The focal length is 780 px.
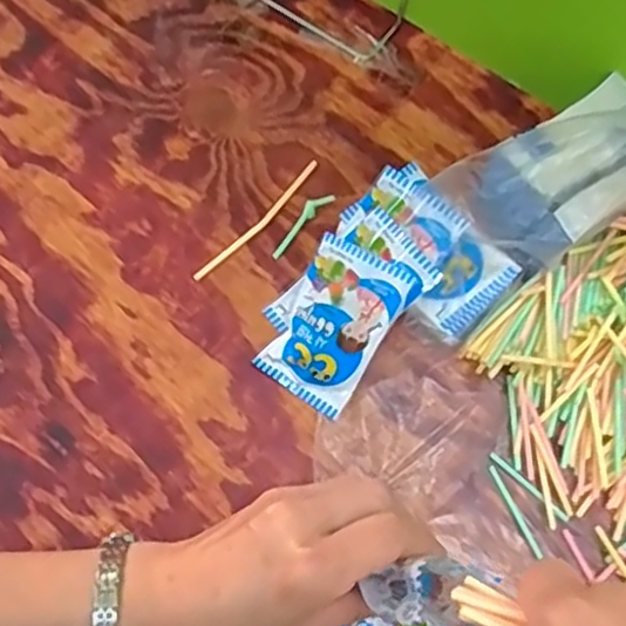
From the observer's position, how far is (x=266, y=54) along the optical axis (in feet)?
1.957

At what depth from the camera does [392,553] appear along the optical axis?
12.85 inches

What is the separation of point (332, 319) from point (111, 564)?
0.213m

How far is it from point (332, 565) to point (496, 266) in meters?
0.275

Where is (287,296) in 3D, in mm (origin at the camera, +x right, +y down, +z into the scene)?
(-17, -11, 525)

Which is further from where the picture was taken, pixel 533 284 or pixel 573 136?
pixel 533 284

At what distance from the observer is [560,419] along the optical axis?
508 mm

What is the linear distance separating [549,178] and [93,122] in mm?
317

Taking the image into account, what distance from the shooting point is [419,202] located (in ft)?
1.672

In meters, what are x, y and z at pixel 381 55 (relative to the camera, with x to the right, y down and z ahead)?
(0.051, -0.194, 0.606)

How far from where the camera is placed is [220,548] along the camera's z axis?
0.336 meters

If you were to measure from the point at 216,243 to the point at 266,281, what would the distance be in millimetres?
44

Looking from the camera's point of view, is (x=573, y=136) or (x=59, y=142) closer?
(x=573, y=136)

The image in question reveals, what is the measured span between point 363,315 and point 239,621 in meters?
0.225

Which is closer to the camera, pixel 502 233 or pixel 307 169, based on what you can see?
pixel 502 233

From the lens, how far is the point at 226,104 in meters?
0.578

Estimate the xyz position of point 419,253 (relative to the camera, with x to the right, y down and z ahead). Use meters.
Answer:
(0.067, -0.037, 0.502)

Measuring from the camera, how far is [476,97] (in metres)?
0.598

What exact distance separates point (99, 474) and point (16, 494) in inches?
2.02

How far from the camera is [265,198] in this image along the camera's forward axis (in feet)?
1.825

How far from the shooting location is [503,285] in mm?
523
